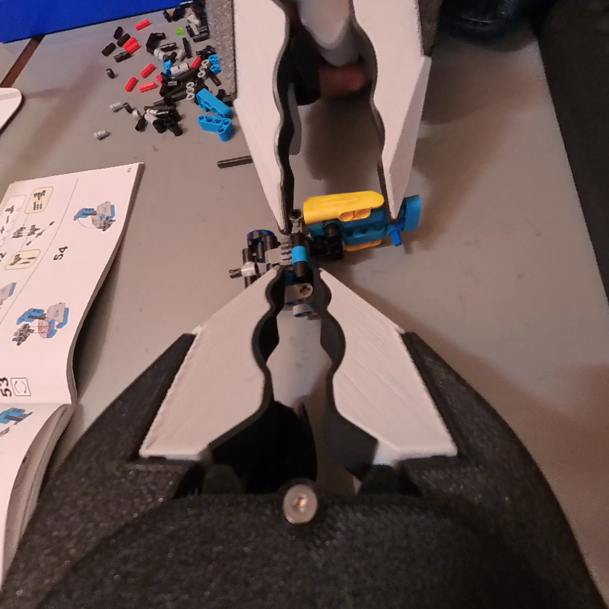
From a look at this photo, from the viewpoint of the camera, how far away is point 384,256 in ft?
0.588

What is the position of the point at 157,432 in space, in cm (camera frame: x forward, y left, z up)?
(6.7, 3.1, -2.7)

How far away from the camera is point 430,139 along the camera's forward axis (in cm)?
20.4

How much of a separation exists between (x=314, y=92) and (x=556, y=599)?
21.1 centimetres

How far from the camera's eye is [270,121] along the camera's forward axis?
0.468 ft

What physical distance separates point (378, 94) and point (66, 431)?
0.233 meters

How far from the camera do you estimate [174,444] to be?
65 millimetres

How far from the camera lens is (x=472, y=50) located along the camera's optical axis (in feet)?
0.747

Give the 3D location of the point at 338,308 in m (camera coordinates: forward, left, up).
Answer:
(0.106, -0.012, -0.002)

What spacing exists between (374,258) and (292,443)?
0.108 metres

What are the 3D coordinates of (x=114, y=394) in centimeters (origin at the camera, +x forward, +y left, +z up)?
(17.8, 10.8, -5.1)

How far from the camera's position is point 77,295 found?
0.648ft

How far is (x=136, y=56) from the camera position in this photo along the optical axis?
1.027ft

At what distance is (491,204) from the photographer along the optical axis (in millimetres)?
179

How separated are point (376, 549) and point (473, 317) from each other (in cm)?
13.7

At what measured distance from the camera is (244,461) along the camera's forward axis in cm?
7.2

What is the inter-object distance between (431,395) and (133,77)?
0.373 metres

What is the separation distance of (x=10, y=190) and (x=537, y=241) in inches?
15.46
